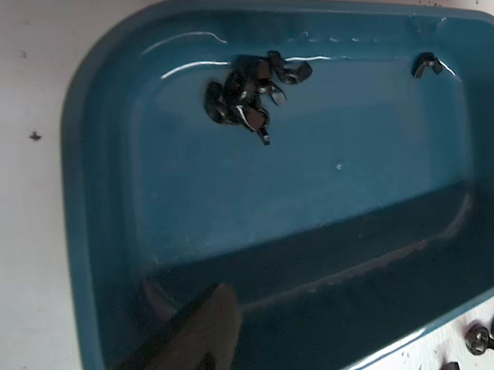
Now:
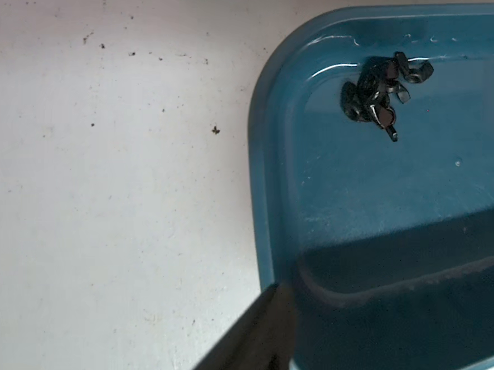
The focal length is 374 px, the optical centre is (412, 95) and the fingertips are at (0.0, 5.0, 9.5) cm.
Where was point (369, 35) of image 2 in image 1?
[238, 33]
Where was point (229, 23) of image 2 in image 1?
[58, 10]
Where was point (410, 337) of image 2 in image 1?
[279, 352]
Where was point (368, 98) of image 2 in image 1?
[234, 99]
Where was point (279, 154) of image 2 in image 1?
[121, 162]
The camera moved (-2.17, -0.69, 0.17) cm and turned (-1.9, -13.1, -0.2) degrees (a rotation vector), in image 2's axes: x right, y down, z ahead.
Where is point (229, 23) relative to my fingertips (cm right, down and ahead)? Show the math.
Match in image 1: (58, 10)
Lens distortion: small
Corrected for the turn = (58, 10) rotated by (1.9, 13.1, 0.2) degrees = (192, 11)
Disparity in x = 192 - 229 = -37 px
Pixels from centre = 192 - 412 = -220 px
Depth = (focal length · move right - pixels from centre · move ahead) / disparity = (374 · (-2.17) - (-220) · 0.17) / (-37) = (-811.58 - (-37.4)) / (-37) = -774.18 / (-37) = 20.9 cm
Right of the camera ≈ -10.2 cm
Down from the camera ≈ -3.8 cm
Offset = (right, down, depth) - fingertips = (-10.2, -3.8, 20.9) - (0.0, 5.0, 9.5) = (-10.2, -8.8, 11.4) cm
Between the fingers? no
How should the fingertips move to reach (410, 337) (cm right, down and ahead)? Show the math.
Match in image 1: (279, 352)
Lens distortion: small
Corrected for the turn = (279, 352) rotated by (1.9, 13.1, 0.2) degrees = (371, 321)
Disparity in x = 371 - 410 = -39 px
Pixels from centre = 371 - 412 = -41 px
Depth = (focal length · move right - pixels from centre · move ahead) / disparity = (374 · (-2.17) - (-41) · 0.17) / (-39) = (-811.58 - (-6.97)) / (-39) = -804.61 / (-39) = 20.6 cm
Right of the camera ≈ -0.1 cm
Down from the camera ≈ 12.5 cm
Offset = (right, down, depth) - fingertips = (-0.1, 12.5, 20.6) - (0.0, 5.0, 9.5) = (-0.1, 7.5, 11.1) cm
Between the fingers? no
